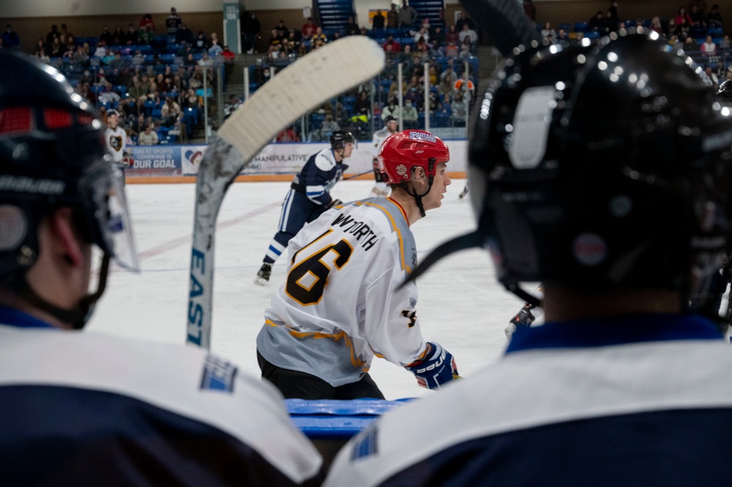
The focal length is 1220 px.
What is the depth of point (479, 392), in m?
2.31
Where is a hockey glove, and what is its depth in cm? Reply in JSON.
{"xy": [434, 367], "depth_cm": 423.6}
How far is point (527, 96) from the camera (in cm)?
241.5
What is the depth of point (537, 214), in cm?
240.0
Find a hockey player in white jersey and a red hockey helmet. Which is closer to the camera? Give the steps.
Hockey player in white jersey: at (357, 286), depth ≈ 422.5 cm
Red hockey helmet: at (410, 154), depth ≈ 469.5 cm
Comparison: 422.5 < 469.5
Closer to the camera: hockey player in white jersey
